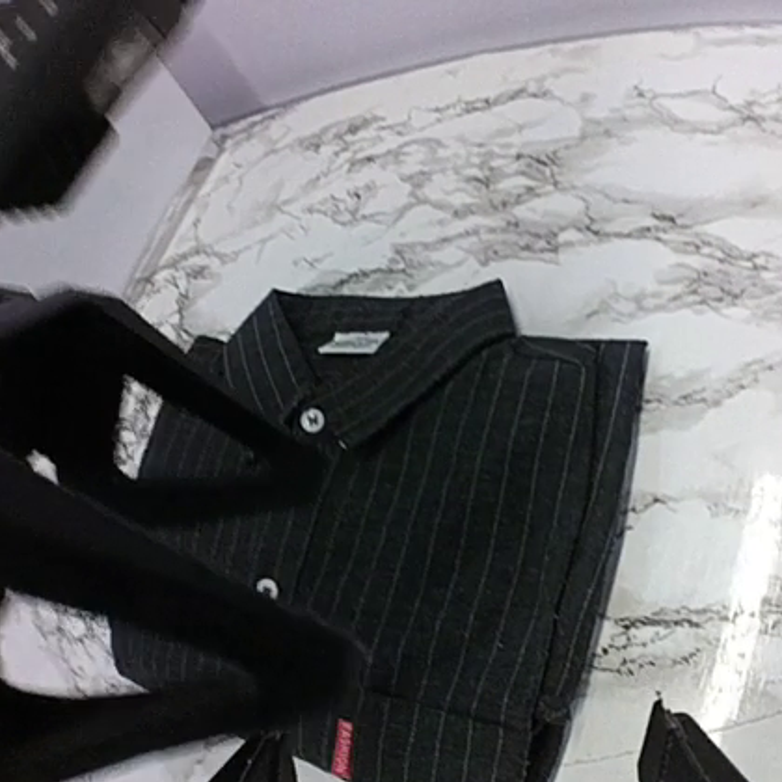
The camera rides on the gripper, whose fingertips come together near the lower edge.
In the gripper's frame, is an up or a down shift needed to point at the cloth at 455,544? down
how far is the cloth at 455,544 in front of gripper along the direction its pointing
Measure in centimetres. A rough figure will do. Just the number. 14
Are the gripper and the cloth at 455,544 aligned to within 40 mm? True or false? False.
